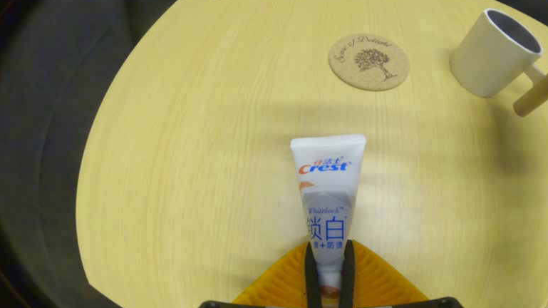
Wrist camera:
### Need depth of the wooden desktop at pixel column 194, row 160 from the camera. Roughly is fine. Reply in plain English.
The camera is separated from the wooden desktop at pixel column 194, row 160 by 24 cm.

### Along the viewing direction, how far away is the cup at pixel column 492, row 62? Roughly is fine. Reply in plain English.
The camera sees the cup at pixel column 492, row 62 at a depth of 14 cm.

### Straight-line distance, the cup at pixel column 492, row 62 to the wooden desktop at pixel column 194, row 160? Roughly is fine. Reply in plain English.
The 3D distance between the cup at pixel column 492, row 62 and the wooden desktop at pixel column 194, row 160 comes to 35 cm.

